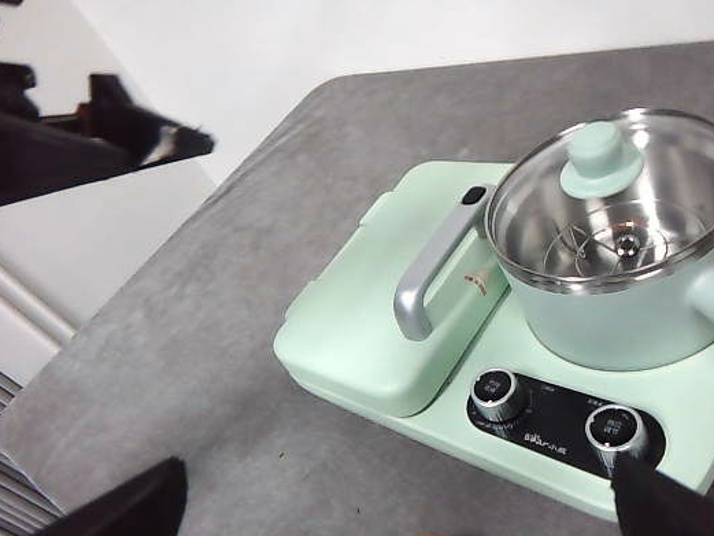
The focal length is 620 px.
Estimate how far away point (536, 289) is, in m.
0.378
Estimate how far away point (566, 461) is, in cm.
38.1
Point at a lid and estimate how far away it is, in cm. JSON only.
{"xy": [632, 192], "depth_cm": 38.1}
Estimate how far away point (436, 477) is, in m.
0.479
